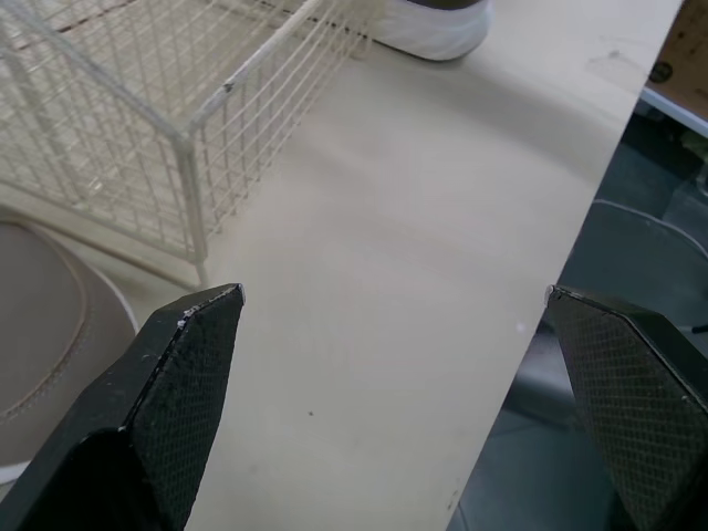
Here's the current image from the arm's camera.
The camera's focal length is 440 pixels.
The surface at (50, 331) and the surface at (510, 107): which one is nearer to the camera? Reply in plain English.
The surface at (50, 331).
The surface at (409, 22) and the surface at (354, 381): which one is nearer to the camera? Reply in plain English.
The surface at (354, 381).
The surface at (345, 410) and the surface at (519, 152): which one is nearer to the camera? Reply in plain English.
The surface at (345, 410).
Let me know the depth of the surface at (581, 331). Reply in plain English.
8.8 centimetres.
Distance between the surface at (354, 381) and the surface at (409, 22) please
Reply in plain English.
I'd say 28.8 centimetres.
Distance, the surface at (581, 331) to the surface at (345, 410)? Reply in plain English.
Estimated: 14.8 centimetres.
